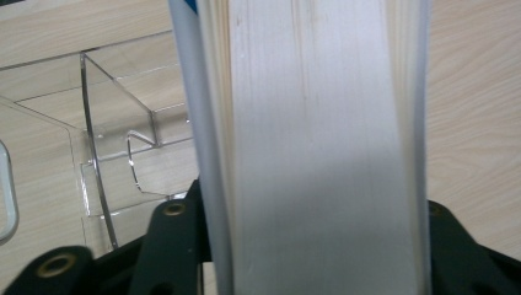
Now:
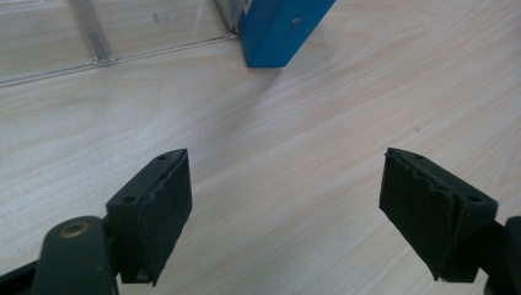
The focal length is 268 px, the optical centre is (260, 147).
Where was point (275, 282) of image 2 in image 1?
out of view
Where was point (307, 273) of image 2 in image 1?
out of view
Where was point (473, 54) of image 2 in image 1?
[481, 219]
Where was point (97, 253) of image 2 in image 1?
on the gripper
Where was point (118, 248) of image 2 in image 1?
on the gripper
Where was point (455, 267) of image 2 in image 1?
on the gripper
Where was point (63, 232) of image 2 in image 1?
on the gripper
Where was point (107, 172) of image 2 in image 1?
out of view
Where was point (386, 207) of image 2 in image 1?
on the gripper
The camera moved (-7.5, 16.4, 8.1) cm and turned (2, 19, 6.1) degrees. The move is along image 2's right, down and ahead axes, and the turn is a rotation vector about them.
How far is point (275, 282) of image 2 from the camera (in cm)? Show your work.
Same point in image 1: out of view, so can't triangulate
Depth by eye ≈ 15.2 cm
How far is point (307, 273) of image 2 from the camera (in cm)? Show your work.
Same point in image 1: out of view, so can't triangulate
Depth by eye ≈ 15.9 cm
